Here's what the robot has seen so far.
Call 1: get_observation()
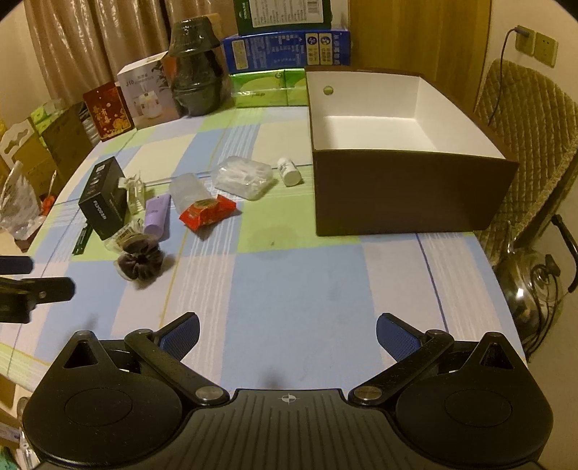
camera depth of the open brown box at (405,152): 0.22 meters.
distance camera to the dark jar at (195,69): 0.50 meters.
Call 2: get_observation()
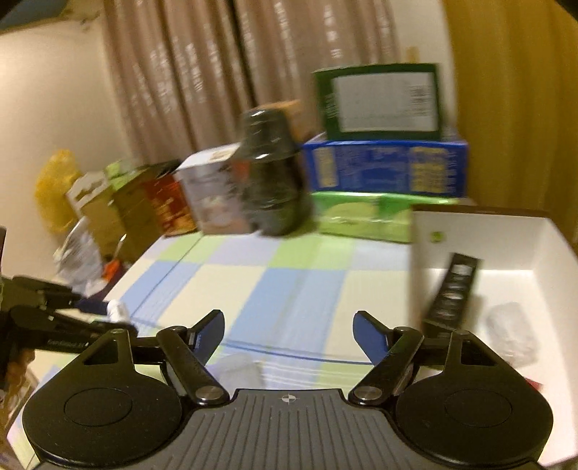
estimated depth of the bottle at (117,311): 0.25 meters.
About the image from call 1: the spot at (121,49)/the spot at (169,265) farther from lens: The spot at (121,49).
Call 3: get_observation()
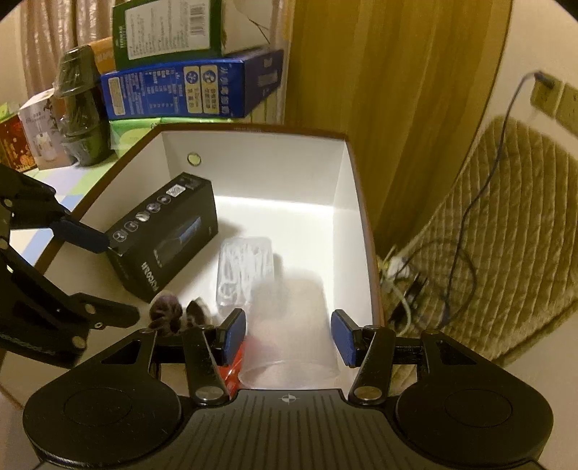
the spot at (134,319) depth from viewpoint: 0.16 meters.
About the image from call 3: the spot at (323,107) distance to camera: 0.53 meters.
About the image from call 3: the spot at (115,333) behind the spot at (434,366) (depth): 0.16 meters.
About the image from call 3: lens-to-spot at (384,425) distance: 0.05 meters.
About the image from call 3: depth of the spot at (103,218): 0.22 meters.
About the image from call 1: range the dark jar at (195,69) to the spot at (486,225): 0.65 meters.
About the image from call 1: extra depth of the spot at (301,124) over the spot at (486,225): 0.22 meters.
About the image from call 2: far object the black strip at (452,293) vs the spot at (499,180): The spot at (499,180).
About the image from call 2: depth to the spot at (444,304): 0.24 meters.
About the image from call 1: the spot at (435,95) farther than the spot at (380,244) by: 0.08 meters.
